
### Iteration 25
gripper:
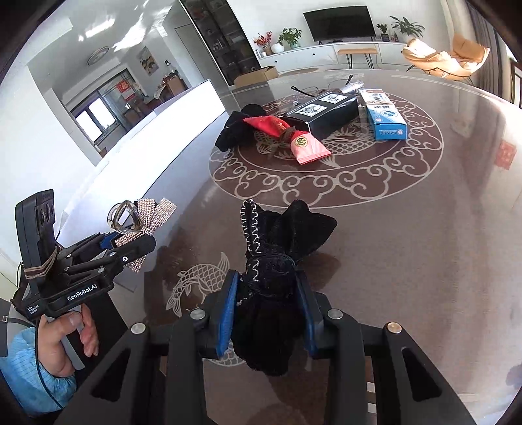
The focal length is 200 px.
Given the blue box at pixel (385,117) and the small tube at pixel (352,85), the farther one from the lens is the small tube.
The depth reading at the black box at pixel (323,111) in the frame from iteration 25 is 21.1cm.

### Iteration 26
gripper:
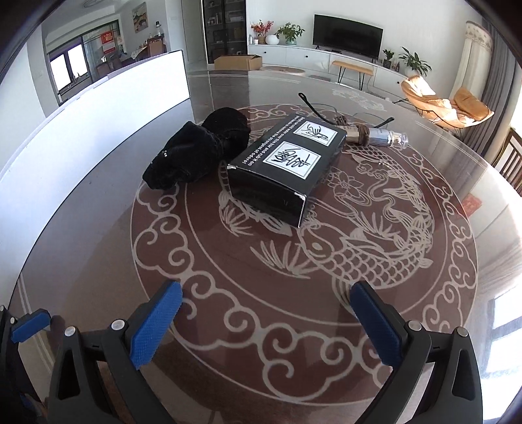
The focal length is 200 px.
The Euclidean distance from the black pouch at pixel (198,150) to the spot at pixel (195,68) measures 405.0cm.
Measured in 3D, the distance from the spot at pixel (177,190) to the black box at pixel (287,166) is 9.7cm.

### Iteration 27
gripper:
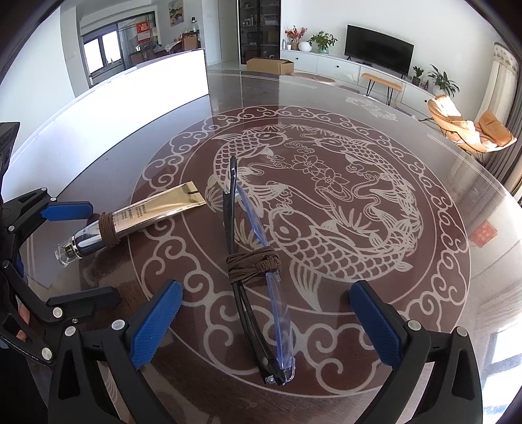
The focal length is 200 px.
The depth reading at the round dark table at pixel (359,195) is 13.0cm.
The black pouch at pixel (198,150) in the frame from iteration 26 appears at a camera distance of 12.6cm.
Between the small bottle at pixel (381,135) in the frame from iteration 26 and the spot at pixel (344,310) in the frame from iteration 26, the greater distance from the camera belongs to the small bottle at pixel (381,135) in the frame from iteration 26.
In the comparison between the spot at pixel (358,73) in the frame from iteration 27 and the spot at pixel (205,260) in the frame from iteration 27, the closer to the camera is the spot at pixel (205,260) in the frame from iteration 27.
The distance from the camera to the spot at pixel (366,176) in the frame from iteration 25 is 17.0cm.
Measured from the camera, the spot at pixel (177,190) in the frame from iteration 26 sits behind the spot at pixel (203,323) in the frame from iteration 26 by 5.8cm.
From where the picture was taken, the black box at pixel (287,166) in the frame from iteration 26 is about 12.2cm away.
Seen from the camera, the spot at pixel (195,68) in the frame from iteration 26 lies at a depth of 272.6cm.
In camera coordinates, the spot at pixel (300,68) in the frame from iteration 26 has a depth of 204.6cm.
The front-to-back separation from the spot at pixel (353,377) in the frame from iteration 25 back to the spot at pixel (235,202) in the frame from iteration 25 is 17.5cm.
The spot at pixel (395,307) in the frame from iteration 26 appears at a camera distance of 10.2cm.
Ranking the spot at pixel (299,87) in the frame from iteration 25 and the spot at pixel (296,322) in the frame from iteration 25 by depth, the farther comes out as the spot at pixel (299,87) in the frame from iteration 25.
